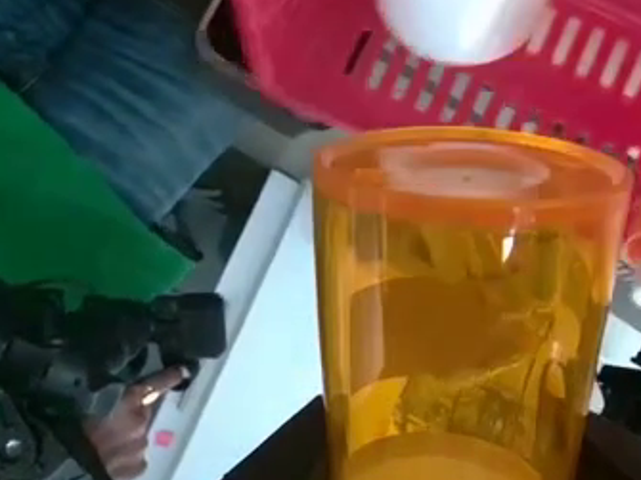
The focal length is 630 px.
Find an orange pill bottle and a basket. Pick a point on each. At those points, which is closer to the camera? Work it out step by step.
Orange pill bottle: pixel (462, 370), depth ≈ 7.6 cm
Basket: pixel (611, 65), depth ≈ 15.6 cm
Depths: 7.6 < 15.6
Answer: orange pill bottle
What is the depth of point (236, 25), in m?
0.165
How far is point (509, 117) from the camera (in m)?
0.159
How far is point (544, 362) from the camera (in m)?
0.076
